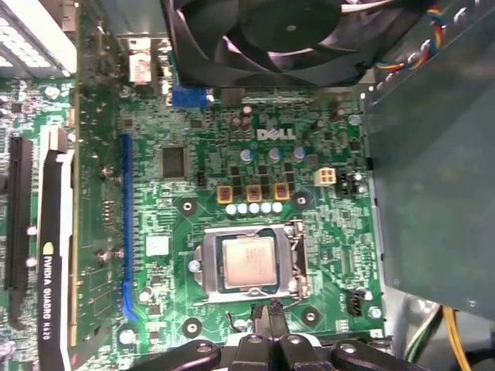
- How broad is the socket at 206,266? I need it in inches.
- Looks like 1.8 inches.
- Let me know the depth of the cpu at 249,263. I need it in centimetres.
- Looks like 19.1 centimetres.
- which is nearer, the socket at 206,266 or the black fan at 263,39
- The black fan is closest.
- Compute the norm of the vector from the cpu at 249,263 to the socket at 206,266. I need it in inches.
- About 1.1 inches, straight-line.
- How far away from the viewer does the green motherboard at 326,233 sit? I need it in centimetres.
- About 20.6 centimetres.
